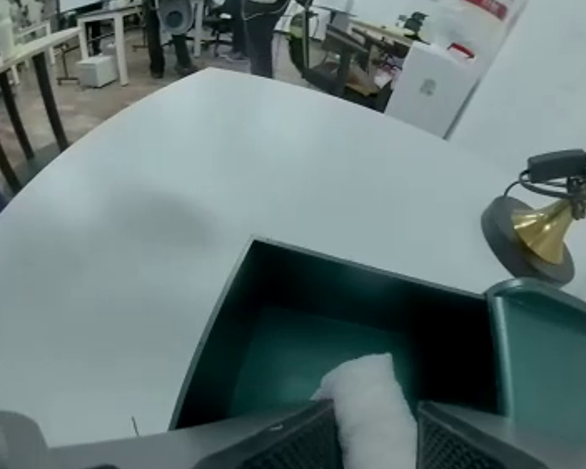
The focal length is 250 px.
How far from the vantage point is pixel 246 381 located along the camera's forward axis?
0.416ft

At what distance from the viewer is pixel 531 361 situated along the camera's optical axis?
0.068 meters

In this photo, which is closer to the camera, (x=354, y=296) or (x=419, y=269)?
(x=354, y=296)

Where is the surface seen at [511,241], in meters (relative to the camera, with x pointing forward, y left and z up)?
(0.196, -0.221, 0.001)

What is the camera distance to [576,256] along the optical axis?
18.5 centimetres

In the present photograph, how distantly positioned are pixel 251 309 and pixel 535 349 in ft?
0.474

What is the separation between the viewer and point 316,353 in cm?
13.7

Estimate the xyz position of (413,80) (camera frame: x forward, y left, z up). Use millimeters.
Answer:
(892, -435, 647)

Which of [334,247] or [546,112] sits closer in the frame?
[334,247]

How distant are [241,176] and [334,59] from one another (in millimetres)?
1949

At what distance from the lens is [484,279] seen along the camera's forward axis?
0.604 ft

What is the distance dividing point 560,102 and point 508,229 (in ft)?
1.238

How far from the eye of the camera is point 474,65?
74.8 cm

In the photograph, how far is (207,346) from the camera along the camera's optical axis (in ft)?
0.293

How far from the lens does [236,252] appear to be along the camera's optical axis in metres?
0.189

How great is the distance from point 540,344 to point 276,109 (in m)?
0.375

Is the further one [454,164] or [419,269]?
[454,164]

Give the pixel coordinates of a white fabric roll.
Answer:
[373, 448]
